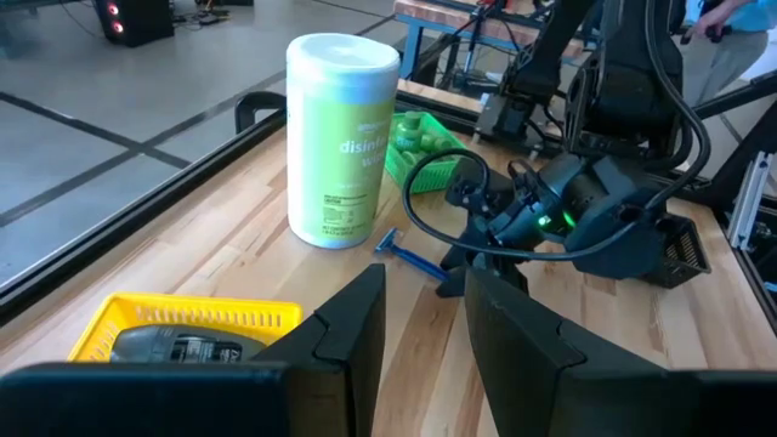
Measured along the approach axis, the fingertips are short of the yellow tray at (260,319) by 7.3in.
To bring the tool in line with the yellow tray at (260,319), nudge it left.
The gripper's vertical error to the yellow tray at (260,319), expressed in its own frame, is 5.3in down.
